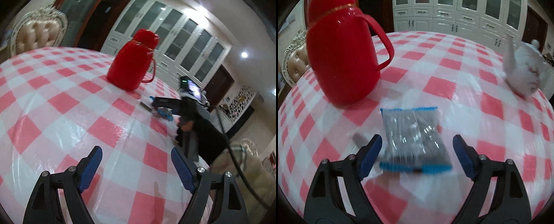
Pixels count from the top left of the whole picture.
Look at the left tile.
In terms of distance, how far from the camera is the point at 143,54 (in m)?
0.308

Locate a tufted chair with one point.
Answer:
(38, 34)

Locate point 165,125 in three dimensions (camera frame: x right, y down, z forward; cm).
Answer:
(8.9, 2.1, 32.1)

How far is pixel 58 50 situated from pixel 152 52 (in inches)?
19.32

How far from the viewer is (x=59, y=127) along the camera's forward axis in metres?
0.140

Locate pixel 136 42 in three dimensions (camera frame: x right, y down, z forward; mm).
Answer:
(2, -269, 303)

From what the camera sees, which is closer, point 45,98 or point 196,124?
point 45,98

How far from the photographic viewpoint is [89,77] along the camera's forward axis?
30.7 cm

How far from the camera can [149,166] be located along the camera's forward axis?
0.179 meters

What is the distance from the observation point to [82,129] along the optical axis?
0.165m

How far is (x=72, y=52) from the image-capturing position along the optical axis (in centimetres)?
42.3

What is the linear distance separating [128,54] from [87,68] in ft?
0.566

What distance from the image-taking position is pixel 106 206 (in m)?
0.095

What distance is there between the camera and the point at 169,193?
0.149m

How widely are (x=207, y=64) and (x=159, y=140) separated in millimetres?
2346

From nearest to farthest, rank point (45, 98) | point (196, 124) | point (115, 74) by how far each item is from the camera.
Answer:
point (45, 98) < point (196, 124) < point (115, 74)

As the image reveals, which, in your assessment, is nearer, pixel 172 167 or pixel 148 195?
pixel 148 195

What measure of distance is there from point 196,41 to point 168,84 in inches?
45.77
